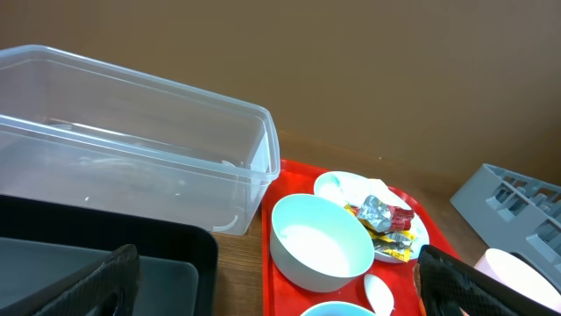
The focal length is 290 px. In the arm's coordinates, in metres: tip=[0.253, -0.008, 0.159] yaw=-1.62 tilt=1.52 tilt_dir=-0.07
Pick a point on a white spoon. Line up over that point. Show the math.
White spoon: at (379, 293)
Going straight down, the gripper lands: below the picture
Error right in the picture ≈ 0.170 m
Error up in the picture ≈ 0.133 m
Picture right, in the arm's axes = (cos(yaw), sin(yaw)) = (cos(-1.62), sin(-1.62)) = (-0.049, -0.999)
Picture up, in the arm's axes = (-sin(yaw), cos(yaw)) = (0.999, -0.049)
Move = error right * picture right + error up * picture up = 0.170 * (-0.049, -0.999) + 0.133 * (0.999, -0.049) = (0.125, -0.176) m
Target = tip + move = (0.253, -0.008) + (0.125, -0.176) = (0.378, -0.184) m
Length of the move = sqrt(0.125^2 + (-0.176)^2) = 0.216 m
Lined up already (within 0.02 m)? 0.216 >= 0.02, so no
